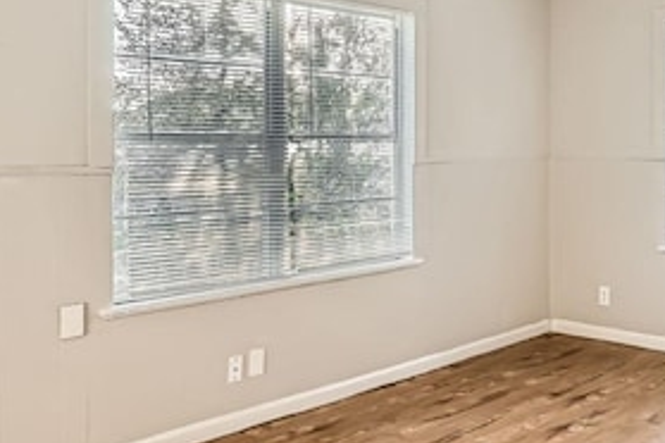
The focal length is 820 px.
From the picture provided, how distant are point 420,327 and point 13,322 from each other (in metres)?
2.26

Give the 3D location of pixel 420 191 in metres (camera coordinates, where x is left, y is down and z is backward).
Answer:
(-0.52, -0.18, -4.80)

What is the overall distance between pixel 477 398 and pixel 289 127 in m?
1.72

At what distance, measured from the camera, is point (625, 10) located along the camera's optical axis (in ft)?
16.7

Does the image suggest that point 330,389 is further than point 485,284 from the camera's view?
No

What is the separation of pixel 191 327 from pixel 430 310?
1.57 meters

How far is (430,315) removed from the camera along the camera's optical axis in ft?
16.1

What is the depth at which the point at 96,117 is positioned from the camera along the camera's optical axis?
3532 millimetres

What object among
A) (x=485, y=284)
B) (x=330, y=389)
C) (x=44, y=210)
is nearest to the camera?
(x=44, y=210)

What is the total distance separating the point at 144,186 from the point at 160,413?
3.22 ft

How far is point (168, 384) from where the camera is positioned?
3.84m

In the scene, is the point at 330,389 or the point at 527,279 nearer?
the point at 330,389

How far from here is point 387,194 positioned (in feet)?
15.5

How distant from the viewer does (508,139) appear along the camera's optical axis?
17.4 feet

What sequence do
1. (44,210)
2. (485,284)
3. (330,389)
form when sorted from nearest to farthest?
(44,210)
(330,389)
(485,284)

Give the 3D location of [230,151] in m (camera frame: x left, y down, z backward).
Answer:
(0.46, -0.33, -3.96)

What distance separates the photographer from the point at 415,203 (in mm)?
4786

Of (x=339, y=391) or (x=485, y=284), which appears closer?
(x=339, y=391)

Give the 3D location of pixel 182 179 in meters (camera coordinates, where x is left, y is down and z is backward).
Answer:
(0.64, -0.19, -3.84)

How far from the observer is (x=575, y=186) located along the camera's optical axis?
18.0 feet

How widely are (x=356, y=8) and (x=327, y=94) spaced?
1.64ft

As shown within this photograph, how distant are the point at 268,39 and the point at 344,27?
0.51 meters

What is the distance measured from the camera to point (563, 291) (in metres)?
5.64
